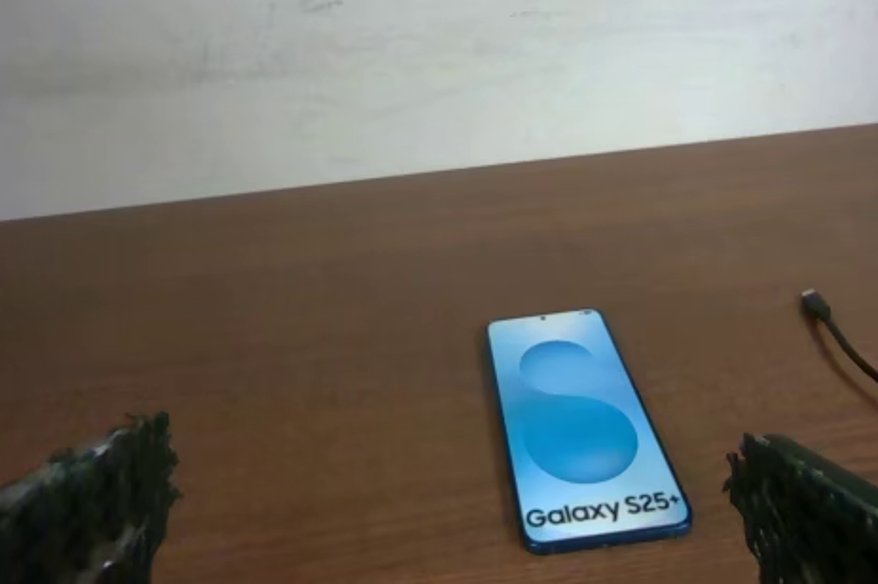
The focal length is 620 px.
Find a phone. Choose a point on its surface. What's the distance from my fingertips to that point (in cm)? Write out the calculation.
Where the fingertips would meet: pixel (459, 462), depth ≈ 9.5 cm
Phone: pixel (602, 497), depth ≈ 27.9 cm
Ahead = object depth − fingertip depth = 27.9 − 9.5 = 18.4 cm
Right of the fingertips ≈ 6.3 cm
Down from the fingertips ≈ 8.1 cm
Total distance = √(ahead² + right² + down²) = √(18.4² + 6.3² + 8.1²) = 21.1 cm
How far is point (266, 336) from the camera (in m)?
0.410
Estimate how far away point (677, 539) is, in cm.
26.2
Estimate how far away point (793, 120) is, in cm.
63.2
